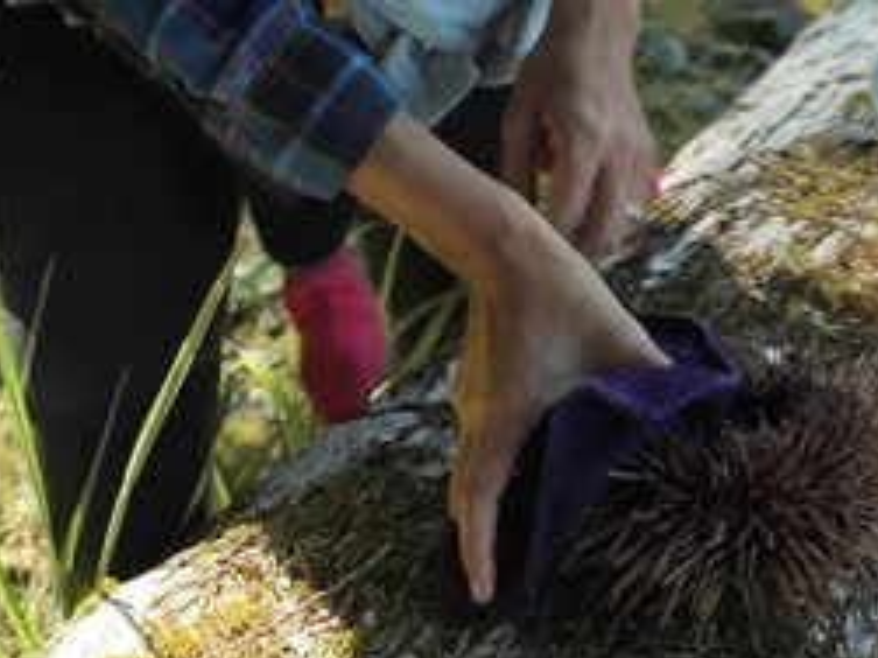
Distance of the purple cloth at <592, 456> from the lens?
0.892 meters
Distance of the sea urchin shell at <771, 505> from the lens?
0.898 meters
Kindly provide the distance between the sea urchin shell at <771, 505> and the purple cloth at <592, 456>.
0.070 meters
